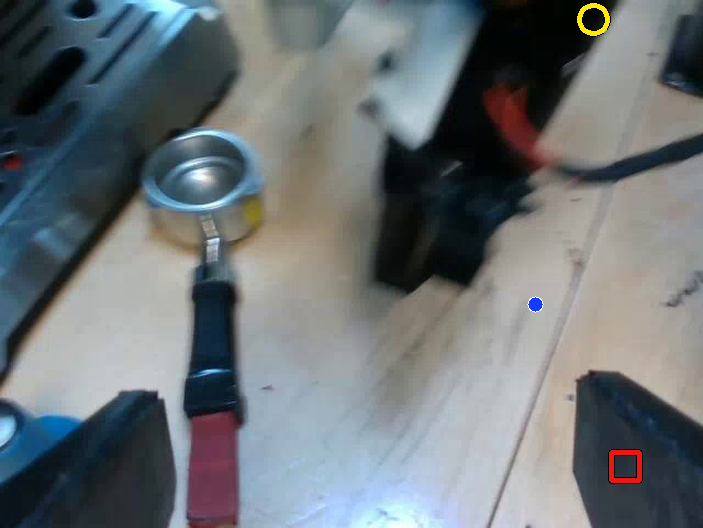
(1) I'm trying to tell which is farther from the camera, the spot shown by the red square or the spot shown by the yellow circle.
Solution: The spot shown by the yellow circle is the more distant one.
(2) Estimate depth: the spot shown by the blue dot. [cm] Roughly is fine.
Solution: About 37 cm.
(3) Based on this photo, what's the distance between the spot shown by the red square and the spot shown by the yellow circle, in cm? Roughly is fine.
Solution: About 16 cm apart.
